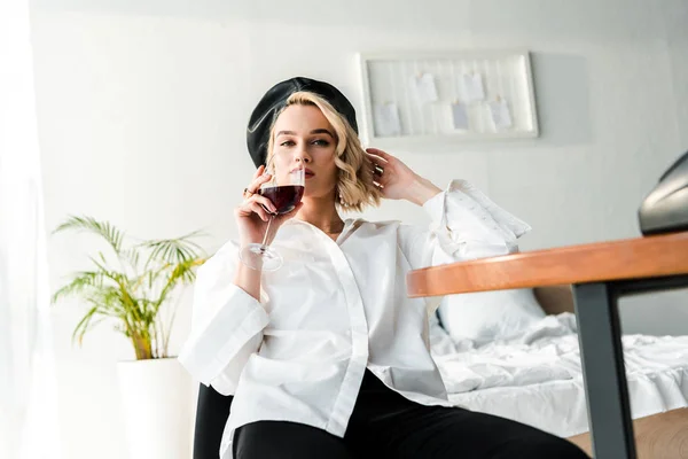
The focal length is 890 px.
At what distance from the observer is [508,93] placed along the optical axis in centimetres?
486

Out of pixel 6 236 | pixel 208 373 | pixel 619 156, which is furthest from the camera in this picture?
pixel 619 156

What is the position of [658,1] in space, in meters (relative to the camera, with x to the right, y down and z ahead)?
(1.85, -1.34, 5.22)

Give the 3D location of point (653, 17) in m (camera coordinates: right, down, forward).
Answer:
(1.81, -1.24, 5.20)

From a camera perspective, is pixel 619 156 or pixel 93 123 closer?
pixel 93 123

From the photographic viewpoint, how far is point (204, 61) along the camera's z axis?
14.2 feet

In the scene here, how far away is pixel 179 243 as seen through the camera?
4.12 metres

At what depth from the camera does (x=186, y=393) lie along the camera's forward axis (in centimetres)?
347

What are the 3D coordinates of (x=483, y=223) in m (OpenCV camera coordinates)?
(0.27, -0.01, 1.72)

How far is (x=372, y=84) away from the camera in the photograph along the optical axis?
4613 millimetres

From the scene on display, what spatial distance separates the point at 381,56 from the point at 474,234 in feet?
9.97

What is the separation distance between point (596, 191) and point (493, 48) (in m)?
0.98

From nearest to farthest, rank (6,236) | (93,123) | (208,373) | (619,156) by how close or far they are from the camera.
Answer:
(208,373) < (6,236) < (93,123) < (619,156)

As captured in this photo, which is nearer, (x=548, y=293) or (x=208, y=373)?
(x=208, y=373)

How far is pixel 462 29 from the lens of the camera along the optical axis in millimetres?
4820

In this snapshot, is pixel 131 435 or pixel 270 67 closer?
pixel 131 435

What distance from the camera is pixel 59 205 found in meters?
4.07

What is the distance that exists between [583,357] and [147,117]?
12.3ft

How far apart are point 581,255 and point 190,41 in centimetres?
393

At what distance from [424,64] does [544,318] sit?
60.5 inches

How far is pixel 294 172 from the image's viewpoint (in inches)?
63.9

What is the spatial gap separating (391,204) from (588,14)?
1.67 m

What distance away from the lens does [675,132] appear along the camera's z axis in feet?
17.0
